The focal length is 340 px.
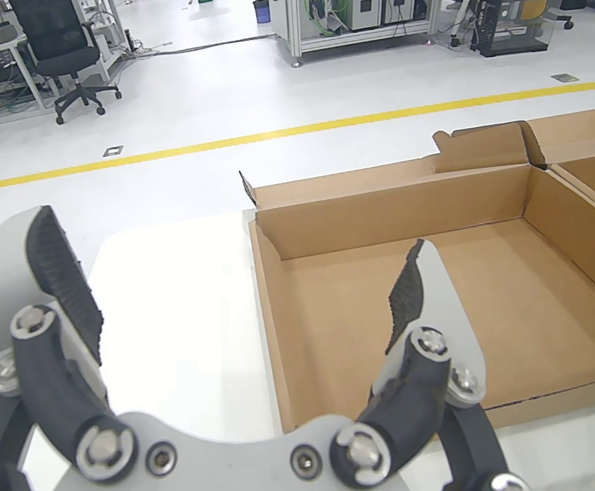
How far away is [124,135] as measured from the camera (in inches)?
87.49

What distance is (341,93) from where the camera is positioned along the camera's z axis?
7.864 feet

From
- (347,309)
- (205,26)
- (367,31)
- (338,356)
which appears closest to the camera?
(338,356)

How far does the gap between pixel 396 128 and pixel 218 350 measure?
1.936 metres

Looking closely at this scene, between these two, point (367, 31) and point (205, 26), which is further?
point (205, 26)

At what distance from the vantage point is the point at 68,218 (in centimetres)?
161.7

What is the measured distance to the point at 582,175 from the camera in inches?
16.74

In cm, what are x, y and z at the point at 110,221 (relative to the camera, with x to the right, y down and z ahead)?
(-93.4, -11.5, 157.8)

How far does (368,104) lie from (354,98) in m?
0.129

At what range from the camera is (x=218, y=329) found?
1.188 ft

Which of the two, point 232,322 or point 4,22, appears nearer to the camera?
point 232,322

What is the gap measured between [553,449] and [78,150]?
265.1cm

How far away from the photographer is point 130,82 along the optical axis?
9.870 feet

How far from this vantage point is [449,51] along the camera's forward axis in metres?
2.789

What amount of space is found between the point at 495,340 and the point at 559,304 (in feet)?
0.261

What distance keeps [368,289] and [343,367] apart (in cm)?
9.2

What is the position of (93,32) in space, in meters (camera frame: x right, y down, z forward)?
(-1.851, -1.965, 2.694)

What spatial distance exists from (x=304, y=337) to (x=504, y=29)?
3.248 meters

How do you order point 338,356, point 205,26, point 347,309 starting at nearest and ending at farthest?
1. point 338,356
2. point 347,309
3. point 205,26

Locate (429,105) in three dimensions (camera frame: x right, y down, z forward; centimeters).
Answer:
(79.9, -85.1, 217.9)

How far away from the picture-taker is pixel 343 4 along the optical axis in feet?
9.253

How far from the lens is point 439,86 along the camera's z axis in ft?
7.740

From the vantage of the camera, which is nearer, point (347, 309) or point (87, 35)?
point (347, 309)
